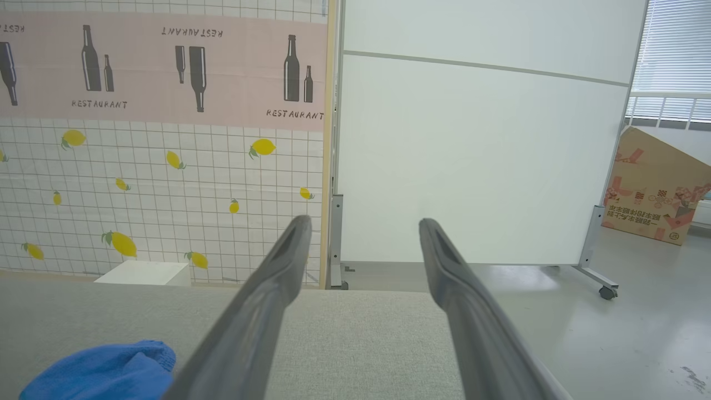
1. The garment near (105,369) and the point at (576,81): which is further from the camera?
point at (576,81)
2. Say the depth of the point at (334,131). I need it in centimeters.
104.1
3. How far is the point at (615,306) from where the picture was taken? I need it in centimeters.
124.6
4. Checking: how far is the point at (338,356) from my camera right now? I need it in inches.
12.9
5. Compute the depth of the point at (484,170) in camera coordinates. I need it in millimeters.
1134
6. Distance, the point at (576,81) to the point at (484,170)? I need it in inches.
19.7
